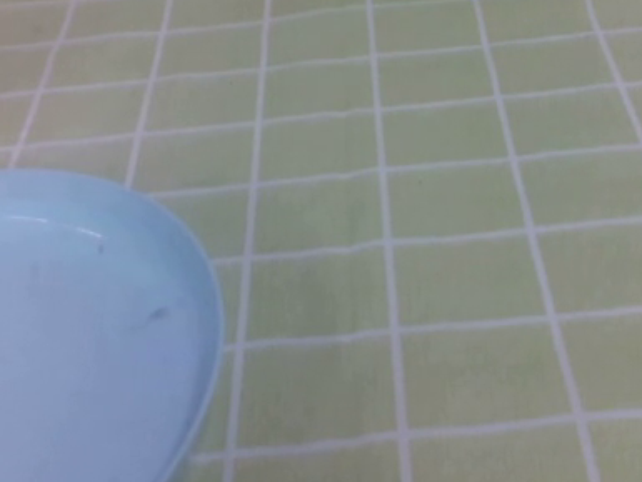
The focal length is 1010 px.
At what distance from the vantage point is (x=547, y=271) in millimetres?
323

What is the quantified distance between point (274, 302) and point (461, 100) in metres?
0.124

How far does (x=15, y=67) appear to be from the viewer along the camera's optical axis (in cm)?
45.1

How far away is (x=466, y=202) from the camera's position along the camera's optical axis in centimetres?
35.2

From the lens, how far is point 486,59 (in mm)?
416

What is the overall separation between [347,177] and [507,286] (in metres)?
0.079

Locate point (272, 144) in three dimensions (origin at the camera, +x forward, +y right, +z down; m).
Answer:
(0.389, -0.019, -0.037)

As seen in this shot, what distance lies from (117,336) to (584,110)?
19.2 cm

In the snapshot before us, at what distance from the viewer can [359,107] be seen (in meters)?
0.400

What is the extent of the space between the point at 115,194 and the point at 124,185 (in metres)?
0.031

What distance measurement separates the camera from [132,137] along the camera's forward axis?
1.321ft

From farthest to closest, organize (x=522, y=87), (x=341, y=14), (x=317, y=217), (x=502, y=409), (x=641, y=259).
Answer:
(x=341, y=14) → (x=522, y=87) → (x=317, y=217) → (x=641, y=259) → (x=502, y=409)

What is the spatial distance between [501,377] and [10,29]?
30.0cm

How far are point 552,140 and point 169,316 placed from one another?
15.4cm

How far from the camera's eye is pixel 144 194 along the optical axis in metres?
0.377

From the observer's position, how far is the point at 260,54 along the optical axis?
0.437 m

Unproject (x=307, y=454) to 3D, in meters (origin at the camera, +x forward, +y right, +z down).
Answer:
(0.283, -0.004, 0.059)

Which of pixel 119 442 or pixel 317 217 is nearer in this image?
pixel 119 442

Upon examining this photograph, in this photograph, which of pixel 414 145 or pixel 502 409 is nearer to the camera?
pixel 502 409

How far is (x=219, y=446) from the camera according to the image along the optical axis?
28.9 cm

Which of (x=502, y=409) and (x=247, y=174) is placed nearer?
(x=502, y=409)

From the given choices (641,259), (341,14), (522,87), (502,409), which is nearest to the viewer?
(502,409)

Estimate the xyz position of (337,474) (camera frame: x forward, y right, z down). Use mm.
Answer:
(277, 5, 63)
